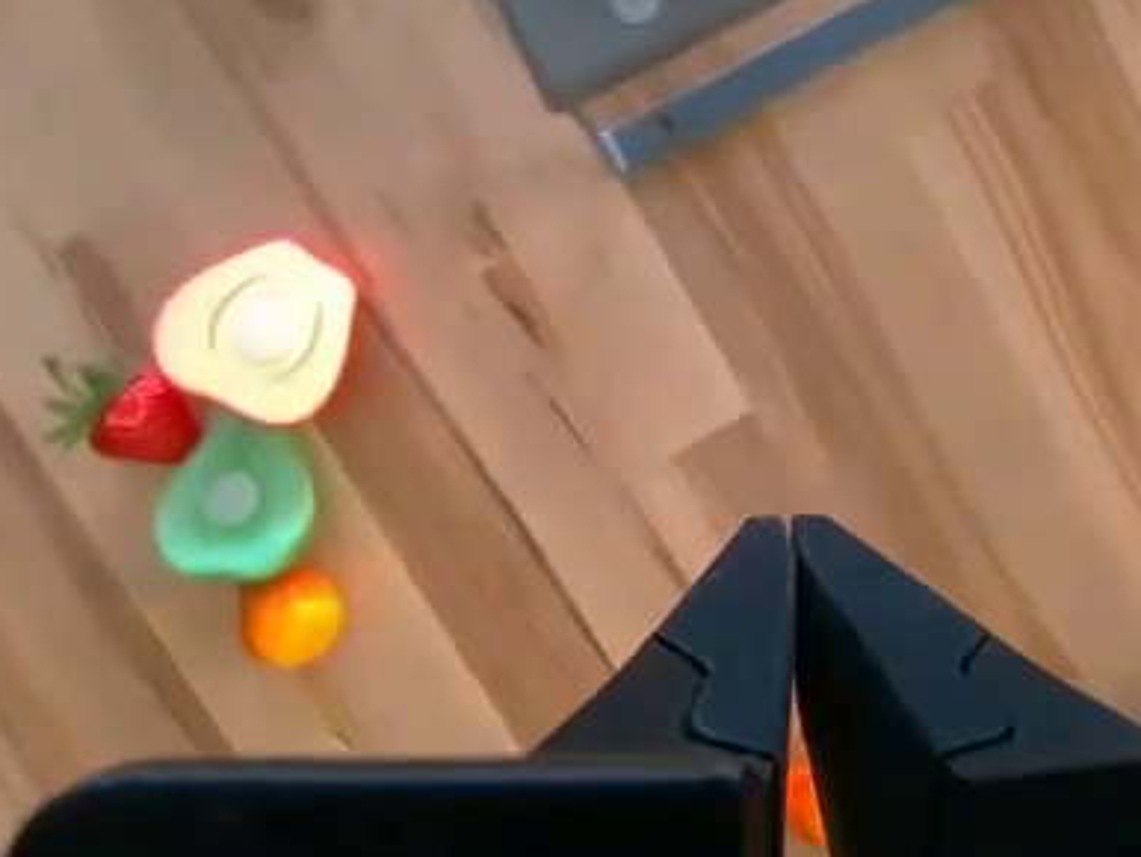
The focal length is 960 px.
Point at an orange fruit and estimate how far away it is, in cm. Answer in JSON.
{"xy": [294, 604], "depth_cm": 31.1}
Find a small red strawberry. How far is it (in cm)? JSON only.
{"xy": [131, 415], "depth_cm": 29.8}
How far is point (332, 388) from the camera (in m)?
0.32
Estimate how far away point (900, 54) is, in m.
0.32
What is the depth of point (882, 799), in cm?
7.0
